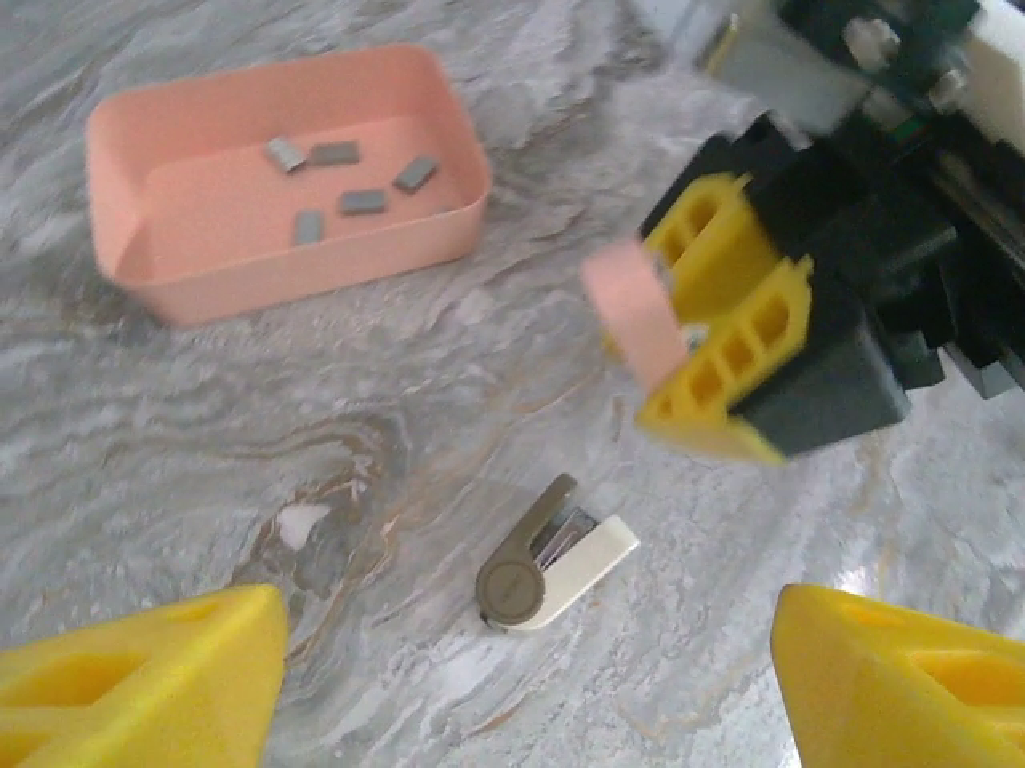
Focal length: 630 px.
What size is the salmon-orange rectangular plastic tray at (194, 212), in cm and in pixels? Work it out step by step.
Physical span ≈ 18.3 cm
Edges: (92, 221), (480, 144)
Span in the image = √((480 - 92)² + (221 - 144)²) = 396 px
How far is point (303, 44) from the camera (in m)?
0.416
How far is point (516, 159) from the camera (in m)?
0.375
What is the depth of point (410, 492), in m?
0.275
